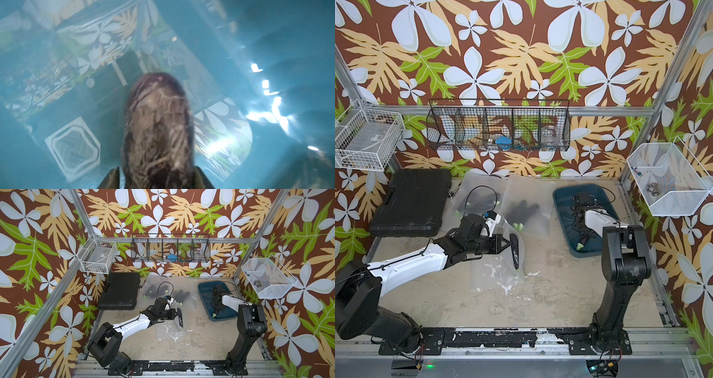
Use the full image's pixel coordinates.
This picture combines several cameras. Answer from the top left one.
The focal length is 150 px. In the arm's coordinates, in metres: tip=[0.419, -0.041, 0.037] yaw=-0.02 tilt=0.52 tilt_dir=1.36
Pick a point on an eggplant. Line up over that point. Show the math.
Eggplant: pixel (156, 143)
Going straight down, the gripper lands at: (155, 177)
Error right in the picture ≈ -0.001 m
Error up in the picture ≈ 0.025 m
Picture right, in the arm's axes = (cos(yaw), sin(yaw)) = (cos(-0.02), sin(-0.02)) = (1.000, -0.020)
Picture up, in the arm's axes = (-sin(yaw), cos(yaw)) = (0.020, 1.000)
Move = error right × picture right + error up × picture up = -0.001 × (1.000, -0.020) + 0.025 × (0.020, 1.000) = (-0.001, 0.025) m
New position = tip + move = (0.419, -0.041) + (-0.001, 0.025) = (0.418, -0.016) m
Length of the move = √((-0.001)² + 0.025²) = 0.025 m
Already lined up (within 0.02 m)? 0.025 ≥ 0.02, so no
